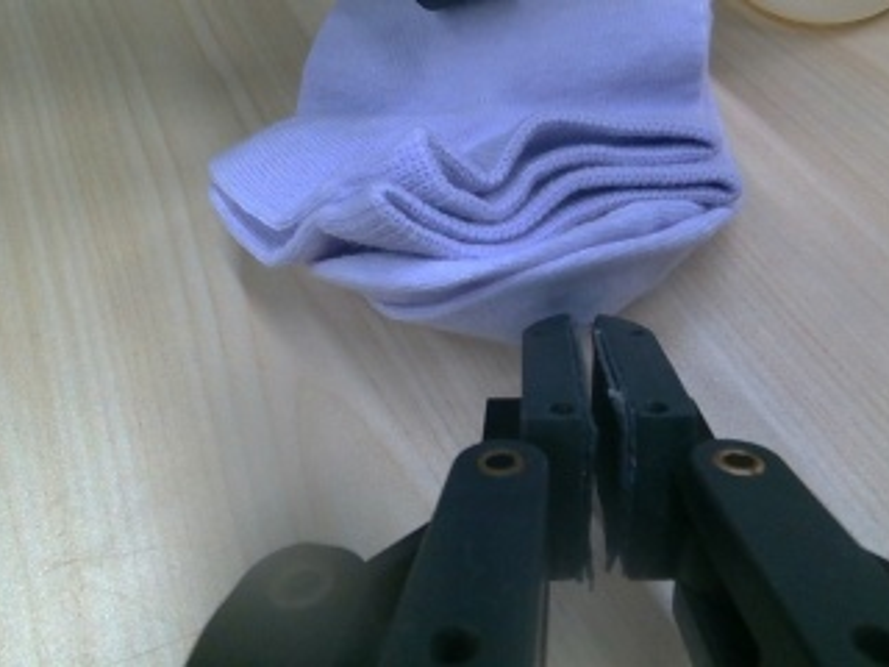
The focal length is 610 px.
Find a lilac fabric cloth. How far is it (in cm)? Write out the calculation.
Pixel: (493, 179)
Endpoints: (212, 170), (734, 170)
Size in pixels = 734 - 212 = 522 px
True size ≈ 9.1 cm
Depth = focal length × true size / size in pixels = 610 × 9.1 / 522 = 10.6 cm
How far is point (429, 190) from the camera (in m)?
0.093
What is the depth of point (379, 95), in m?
0.110
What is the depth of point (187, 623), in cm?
9.9
